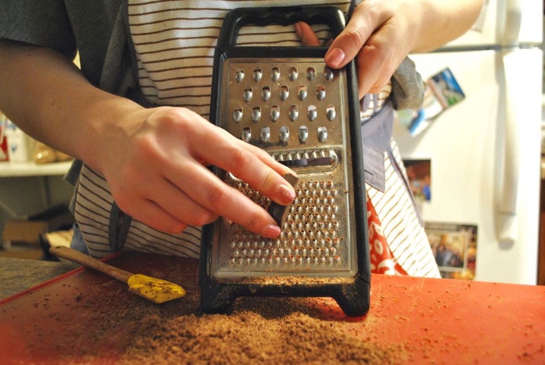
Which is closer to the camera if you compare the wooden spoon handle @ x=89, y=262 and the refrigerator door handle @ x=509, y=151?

wooden spoon handle

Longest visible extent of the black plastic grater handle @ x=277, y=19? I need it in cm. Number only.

11.4

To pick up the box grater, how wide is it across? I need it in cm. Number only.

12.3

